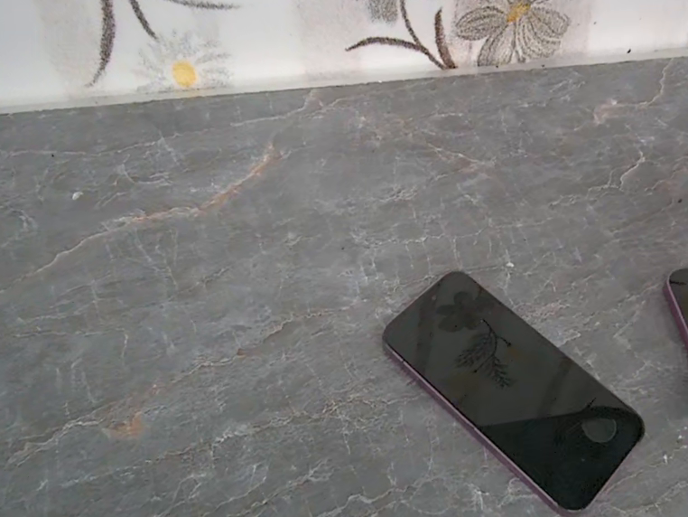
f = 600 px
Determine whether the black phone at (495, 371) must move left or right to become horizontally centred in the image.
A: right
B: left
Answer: B
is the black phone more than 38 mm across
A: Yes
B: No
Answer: A
